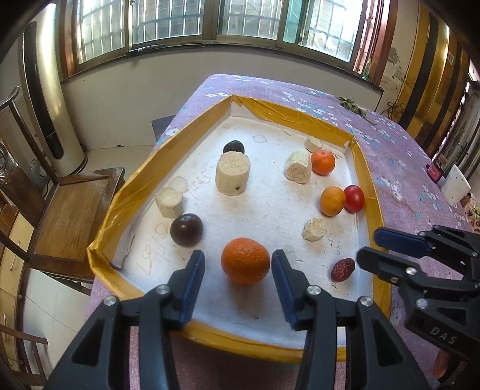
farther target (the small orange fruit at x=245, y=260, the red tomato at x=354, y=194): red tomato
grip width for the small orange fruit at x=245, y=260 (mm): 34
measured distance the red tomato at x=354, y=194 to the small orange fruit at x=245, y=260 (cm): 15.5
